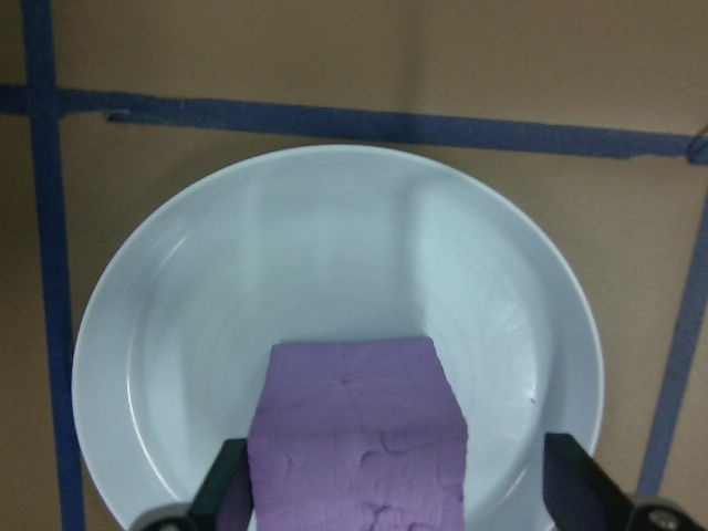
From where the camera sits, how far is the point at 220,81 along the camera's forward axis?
18.0 centimetres

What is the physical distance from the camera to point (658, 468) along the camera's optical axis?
22.4 cm

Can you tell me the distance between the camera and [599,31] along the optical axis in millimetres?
180

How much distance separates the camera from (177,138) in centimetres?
18.4

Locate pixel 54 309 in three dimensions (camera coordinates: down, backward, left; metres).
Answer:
(0.017, -0.198, 0.118)

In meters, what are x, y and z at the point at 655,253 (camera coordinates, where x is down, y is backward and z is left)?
(-0.004, -0.200, -0.116)

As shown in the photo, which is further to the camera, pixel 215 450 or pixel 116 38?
pixel 215 450

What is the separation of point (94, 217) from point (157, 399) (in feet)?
0.242

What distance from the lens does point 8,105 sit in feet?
0.591

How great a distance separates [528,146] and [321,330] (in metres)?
0.104

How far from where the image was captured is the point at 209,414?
0.670 feet

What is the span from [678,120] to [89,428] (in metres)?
0.246

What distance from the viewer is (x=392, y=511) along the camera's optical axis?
148mm

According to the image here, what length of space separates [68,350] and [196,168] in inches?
3.53

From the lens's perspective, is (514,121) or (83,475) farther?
(83,475)

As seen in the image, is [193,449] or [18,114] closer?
[18,114]

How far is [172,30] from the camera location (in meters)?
0.176

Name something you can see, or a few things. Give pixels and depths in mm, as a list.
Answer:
- purple block [356,443]: 143 mm
- pale blue plate [199,332]: 197 mm
